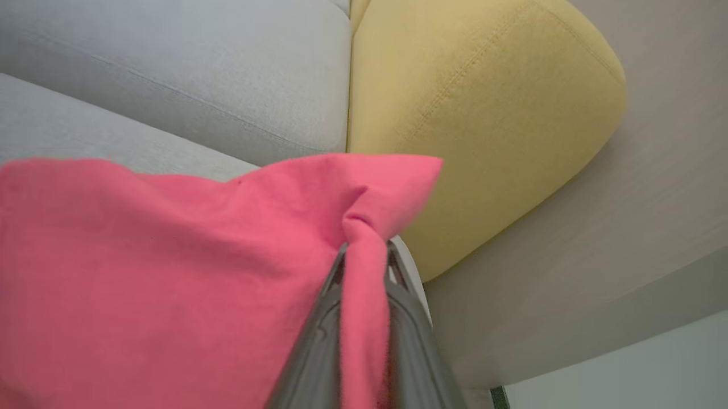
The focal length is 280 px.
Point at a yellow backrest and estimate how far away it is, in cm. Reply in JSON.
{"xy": [472, 113], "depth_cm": 36.4}
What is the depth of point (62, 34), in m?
0.334
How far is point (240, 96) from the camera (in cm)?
43.3
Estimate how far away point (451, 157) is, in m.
0.404
